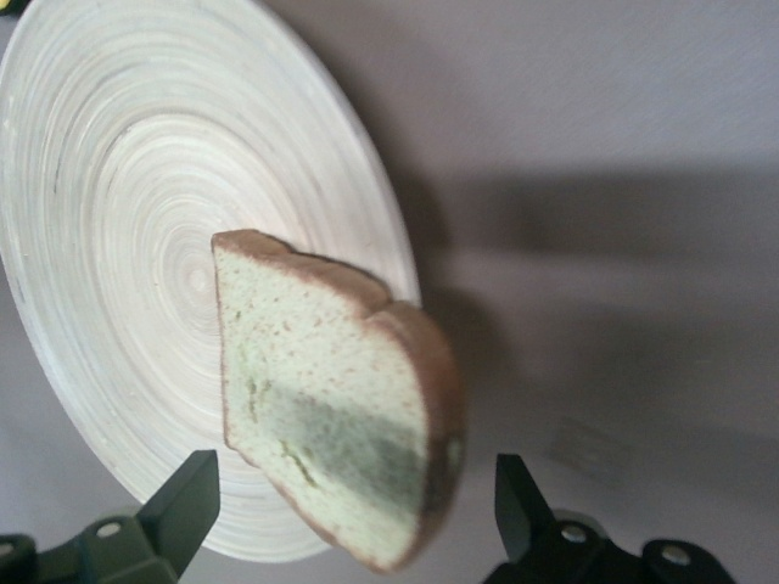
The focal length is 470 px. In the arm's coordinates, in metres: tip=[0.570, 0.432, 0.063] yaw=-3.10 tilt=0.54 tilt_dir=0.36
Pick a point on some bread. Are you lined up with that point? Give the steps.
Bread: at (345, 396)
Going straight down, the gripper lands at: (362, 464)
Offset right in the image ≈ -0.008 m
Offset up in the image ≈ 0.022 m
Image right, in the arm's axes = (cos(yaw), sin(yaw)) = (cos(-3.10), sin(-3.10)) = (-0.999, -0.042)
Image up, in the arm's axes = (-sin(yaw), cos(yaw)) = (0.042, -0.999)
Move = offset right × image right + offset up × image up = -0.008 × (-0.999, -0.042) + 0.022 × (0.042, -0.999) = (0.009, -0.022) m
New position = tip + move = (0.570, 0.432) + (0.009, -0.022) = (0.579, 0.410) m
Length of the move = √(0.009² + (-0.022)²) = 0.024 m
Lined up (within 0.02 m)? 0.024 ≥ 0.02, so no
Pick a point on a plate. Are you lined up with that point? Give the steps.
Plate: at (166, 124)
Going straight down, the gripper lands at: (362, 464)
Offset right in the image ≈ -0.141 m
Offset up in the image ≈ 0.121 m
Image right, in the arm's axes = (cos(yaw), sin(yaw)) = (cos(-3.10), sin(-3.10)) = (-0.999, -0.042)
Image up, in the arm's axes = (-sin(yaw), cos(yaw)) = (0.042, -0.999)
Move = offset right × image right + offset up × image up = -0.141 × (-0.999, -0.042) + 0.121 × (0.042, -0.999) = (0.146, -0.115) m
New position = tip + move = (0.570, 0.432) + (0.146, -0.115) = (0.716, 0.317) m
Length of the move = √(0.146² + (-0.115)²) = 0.186 m
Lined up (within 0.02 m)? 0.186 ≥ 0.02, so no
